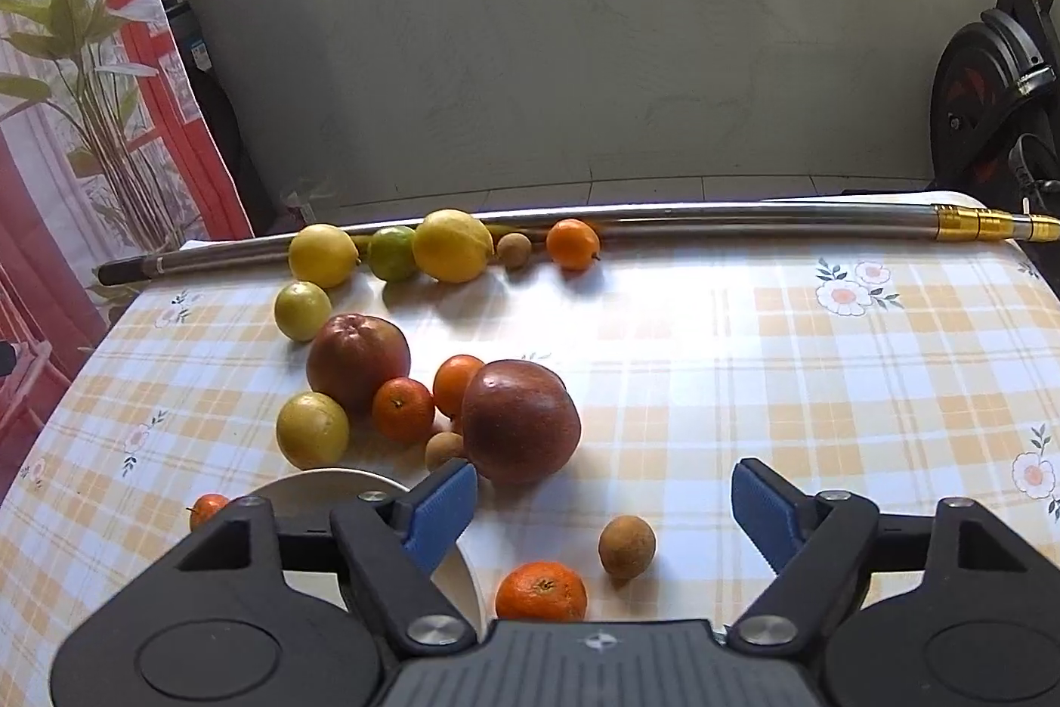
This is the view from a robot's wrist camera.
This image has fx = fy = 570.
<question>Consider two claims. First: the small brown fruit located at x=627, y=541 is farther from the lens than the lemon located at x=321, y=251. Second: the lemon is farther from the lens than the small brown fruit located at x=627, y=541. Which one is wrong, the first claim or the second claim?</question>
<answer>The first claim</answer>
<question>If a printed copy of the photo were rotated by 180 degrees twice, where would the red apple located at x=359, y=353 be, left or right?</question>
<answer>Left</answer>
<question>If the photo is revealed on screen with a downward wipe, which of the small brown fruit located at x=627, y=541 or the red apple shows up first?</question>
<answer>The red apple</answer>
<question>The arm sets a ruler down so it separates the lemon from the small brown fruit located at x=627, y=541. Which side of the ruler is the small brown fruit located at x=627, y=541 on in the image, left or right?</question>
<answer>Right</answer>
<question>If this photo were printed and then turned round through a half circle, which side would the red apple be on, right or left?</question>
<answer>Right</answer>
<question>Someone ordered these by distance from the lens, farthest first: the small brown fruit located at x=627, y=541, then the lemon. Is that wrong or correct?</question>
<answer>Wrong</answer>
